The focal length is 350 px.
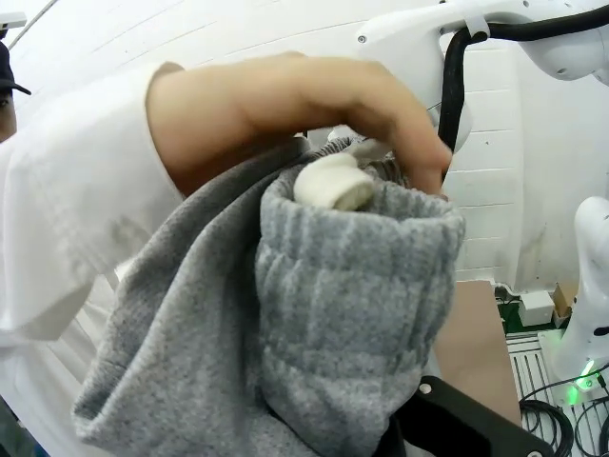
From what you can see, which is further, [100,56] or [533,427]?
[100,56]

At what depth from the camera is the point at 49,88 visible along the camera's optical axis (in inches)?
76.39

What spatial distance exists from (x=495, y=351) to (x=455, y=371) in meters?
0.098

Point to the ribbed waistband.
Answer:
(351, 286)

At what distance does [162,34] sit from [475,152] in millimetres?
1832

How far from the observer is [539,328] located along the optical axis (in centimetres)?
133.7

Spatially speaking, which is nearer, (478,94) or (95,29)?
(478,94)

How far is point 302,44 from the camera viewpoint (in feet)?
5.054

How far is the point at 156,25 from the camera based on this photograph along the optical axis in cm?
161.9

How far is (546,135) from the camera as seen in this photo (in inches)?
51.63

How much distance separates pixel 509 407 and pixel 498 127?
1401mm

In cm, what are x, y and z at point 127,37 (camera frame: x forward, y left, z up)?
(167.6, 106.8, 118.9)

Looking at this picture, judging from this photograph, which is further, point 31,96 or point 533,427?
point 31,96

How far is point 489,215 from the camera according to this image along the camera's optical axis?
1637 mm

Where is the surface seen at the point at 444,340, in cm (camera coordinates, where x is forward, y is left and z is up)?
(63.6, -29.0, -22.1)

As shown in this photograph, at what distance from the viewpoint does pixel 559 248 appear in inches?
58.61

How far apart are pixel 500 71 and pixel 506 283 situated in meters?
1.176

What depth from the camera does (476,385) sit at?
0.519m
